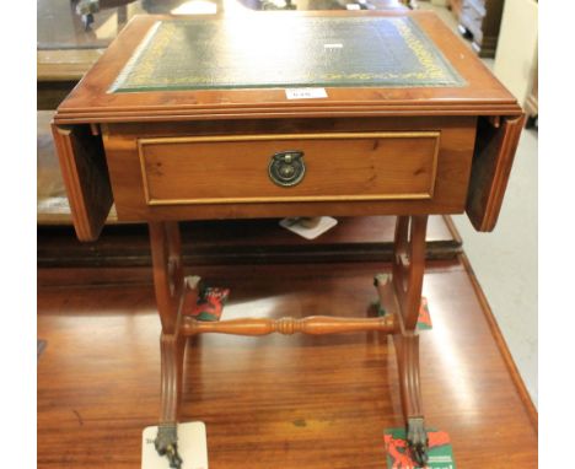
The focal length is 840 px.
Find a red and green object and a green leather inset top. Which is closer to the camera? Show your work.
Red and green object: pixel (208, 305), depth ≈ 128.4 cm
Green leather inset top: pixel (285, 54), depth ≈ 96.0 cm
Compare the depths: 96.0 < 128.4
Answer: green leather inset top
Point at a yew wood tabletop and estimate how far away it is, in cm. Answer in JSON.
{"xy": [277, 100], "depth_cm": 86.0}
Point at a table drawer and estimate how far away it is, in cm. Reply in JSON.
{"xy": [307, 171], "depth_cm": 89.5}
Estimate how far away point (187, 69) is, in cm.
92.8
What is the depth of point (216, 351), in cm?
121.8
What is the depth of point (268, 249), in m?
1.383
